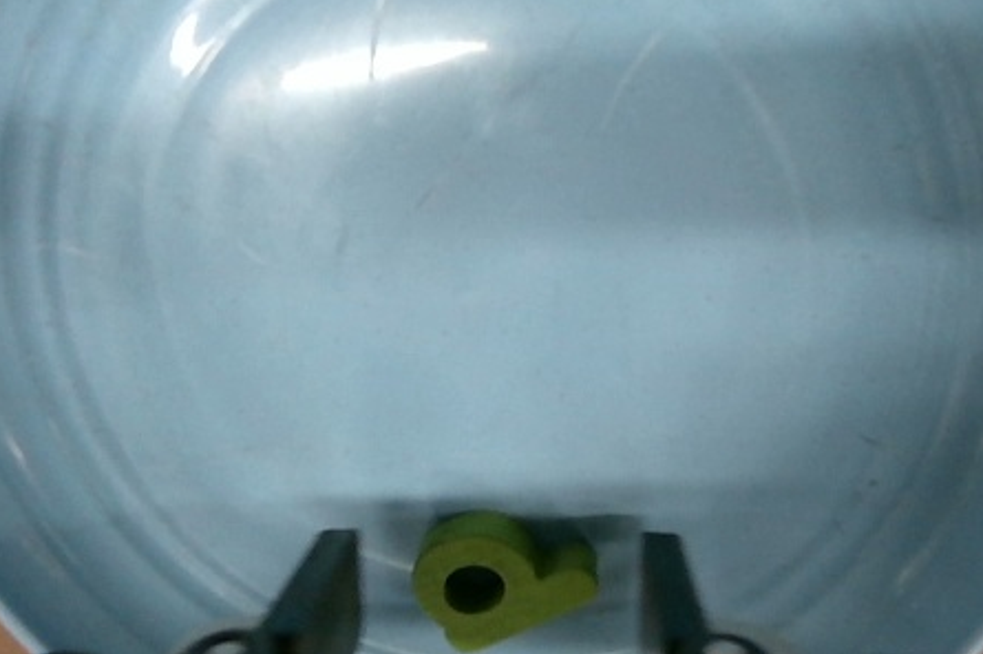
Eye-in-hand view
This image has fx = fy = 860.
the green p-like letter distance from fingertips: 0.008 m.
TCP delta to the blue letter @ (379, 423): Can't see any blue letter.
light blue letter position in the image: Not in this picture.
